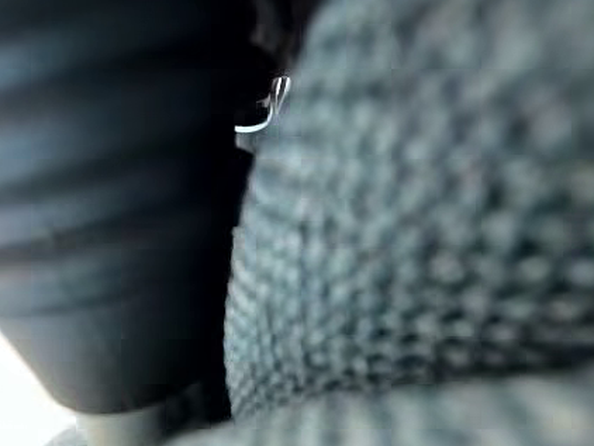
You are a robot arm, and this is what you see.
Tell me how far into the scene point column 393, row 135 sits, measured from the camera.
6.0 centimeters.
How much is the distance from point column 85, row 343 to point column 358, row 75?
5.5 centimeters.
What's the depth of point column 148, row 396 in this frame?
6.4 centimeters.
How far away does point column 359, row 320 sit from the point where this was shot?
4.3 centimeters.
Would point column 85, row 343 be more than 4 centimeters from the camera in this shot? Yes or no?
Yes.
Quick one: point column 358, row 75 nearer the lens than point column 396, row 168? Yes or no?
No.
